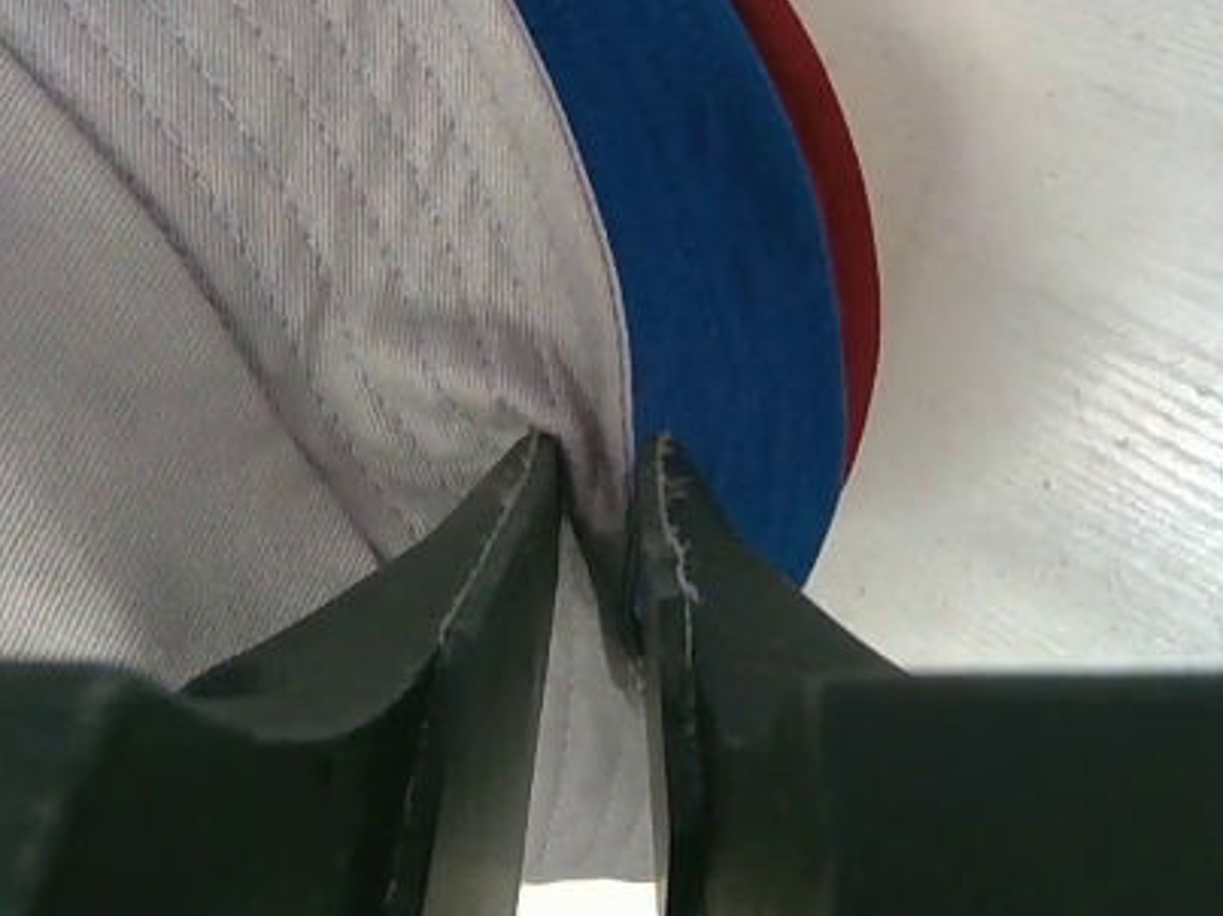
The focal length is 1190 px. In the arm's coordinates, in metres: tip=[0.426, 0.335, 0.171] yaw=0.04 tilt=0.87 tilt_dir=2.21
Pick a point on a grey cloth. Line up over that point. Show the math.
Grey cloth: at (144, 241)
Where the gripper would land: (703, 419)
Offset right in the image ≈ -0.043 m
Offset up in the image ≈ 0.028 m
Image right, in the arm's axes = (cos(yaw), sin(yaw)) = (cos(0.04), sin(0.04)) = (0.999, 0.040)
Image up, in the arm's axes = (-sin(yaw), cos(yaw)) = (-0.040, 0.999)
Move = offset right × image right + offset up × image up = -0.043 × (0.999, 0.040) + 0.028 × (-0.040, 0.999) = (-0.044, 0.026) m
Goal = tip + move = (0.426, 0.335) + (-0.044, 0.026) = (0.382, 0.361) m
Distance to move = √((-0.044)² + 0.026²) = 0.051 m
Lined up before the move (within 0.02 m)? 0.051 ≥ 0.02, so no
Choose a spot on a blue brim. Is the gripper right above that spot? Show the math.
Blue brim: at (690, 150)
Where the gripper would land: (703, 419)
Offset right in the image ≈ -0.006 m
Offset up in the image ≈ 0.037 m
Image right, in the arm's axes = (cos(yaw), sin(yaw)) = (cos(0.04), sin(0.04)) = (0.999, 0.040)
Image up, in the arm's axes = (-sin(yaw), cos(yaw)) = (-0.040, 0.999)
Move = offset right × image right + offset up × image up = -0.006 × (0.999, 0.040) + 0.037 × (-0.040, 0.999) = (-0.007, 0.037) m
Goal = tip + move = (0.426, 0.335) + (-0.007, 0.037) = (0.419, 0.372) m
Distance to move = √((-0.007)² + 0.037²) = 0.038 m
Lined up (within 0.02 m)? 0.038 ≥ 0.02, so no
